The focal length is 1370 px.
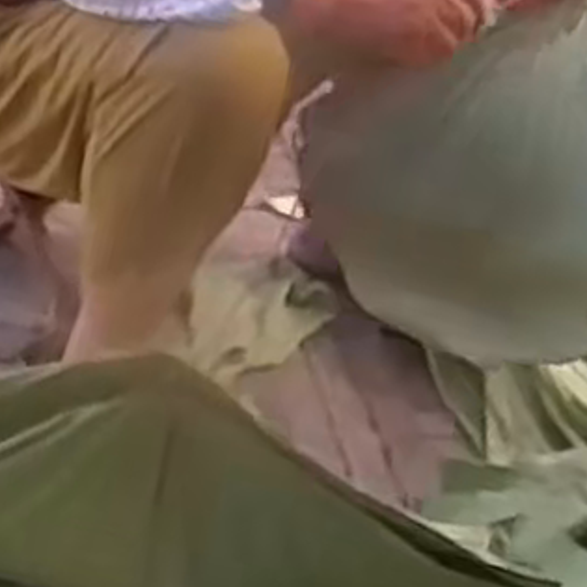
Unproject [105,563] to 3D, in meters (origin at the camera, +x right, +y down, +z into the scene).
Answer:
(-0.149, 0.214, 1.095)

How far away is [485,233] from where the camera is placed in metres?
1.205

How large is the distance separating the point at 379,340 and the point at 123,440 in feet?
1.892

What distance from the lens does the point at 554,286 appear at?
117.8 centimetres

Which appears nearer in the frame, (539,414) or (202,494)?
(202,494)

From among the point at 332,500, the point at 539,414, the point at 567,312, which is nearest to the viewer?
the point at 332,500

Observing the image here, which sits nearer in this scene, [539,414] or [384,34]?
[384,34]

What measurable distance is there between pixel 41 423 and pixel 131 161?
9.49 inches

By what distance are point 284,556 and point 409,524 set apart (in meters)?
0.102

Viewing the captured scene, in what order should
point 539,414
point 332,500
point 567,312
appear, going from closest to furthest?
point 332,500 → point 567,312 → point 539,414

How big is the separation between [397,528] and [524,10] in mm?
567

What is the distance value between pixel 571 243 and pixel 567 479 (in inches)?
8.49

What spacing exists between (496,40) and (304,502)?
0.555 meters

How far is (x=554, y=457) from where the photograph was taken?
1.253 meters

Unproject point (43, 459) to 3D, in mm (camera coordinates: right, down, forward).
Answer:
(-197, 131, 1086)

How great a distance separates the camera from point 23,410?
109.4cm

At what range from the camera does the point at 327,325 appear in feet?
5.440

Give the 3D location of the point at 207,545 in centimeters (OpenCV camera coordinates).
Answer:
(-6.8, 19.8, 108.9)

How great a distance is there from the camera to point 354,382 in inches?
62.16

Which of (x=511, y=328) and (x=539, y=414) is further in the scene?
(x=539, y=414)

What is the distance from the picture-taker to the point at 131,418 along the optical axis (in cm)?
108.5

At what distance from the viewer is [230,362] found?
4.895 ft

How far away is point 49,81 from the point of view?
47.19 inches
